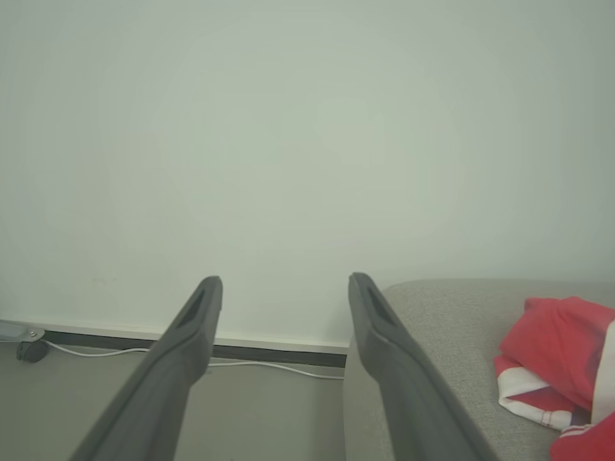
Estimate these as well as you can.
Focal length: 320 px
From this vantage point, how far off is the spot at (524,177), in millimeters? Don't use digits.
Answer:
Five hundred forty-three millimetres
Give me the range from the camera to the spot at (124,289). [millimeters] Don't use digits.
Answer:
Six hundred eighty-seven millimetres
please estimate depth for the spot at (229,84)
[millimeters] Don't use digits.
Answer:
Five hundred one millimetres
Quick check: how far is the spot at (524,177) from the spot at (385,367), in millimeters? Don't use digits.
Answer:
Five hundred eighty-three millimetres
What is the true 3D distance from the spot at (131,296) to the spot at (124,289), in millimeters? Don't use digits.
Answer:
Twenty-three millimetres
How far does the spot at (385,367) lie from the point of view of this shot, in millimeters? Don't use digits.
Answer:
Seventy-nine millimetres
